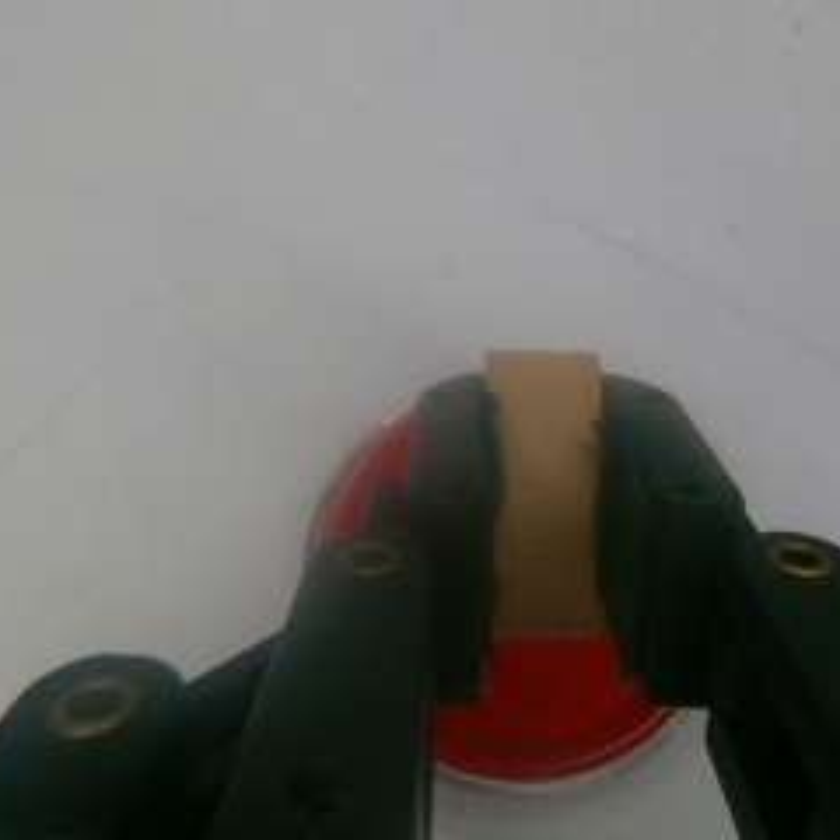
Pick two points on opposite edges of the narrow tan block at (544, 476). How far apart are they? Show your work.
Actual size ≈ 3.5 cm
Edges: (543, 354), (547, 630)
Size in the image = √((547 − 543)² + (630 − 354)²) = 276 px
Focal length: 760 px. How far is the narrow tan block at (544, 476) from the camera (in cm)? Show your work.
Distance from the camera = focal length × actual size / size in the image = 760 × 3.5 / 276 = 9.6 cm
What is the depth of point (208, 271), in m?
0.18
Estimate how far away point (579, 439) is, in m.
0.10
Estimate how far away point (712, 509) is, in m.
0.08
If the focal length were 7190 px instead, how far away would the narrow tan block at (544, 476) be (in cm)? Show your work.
Distance from the camera = focal length × actual size / size in the image = 7190 × 3.5 / 276 = 91.2 cm
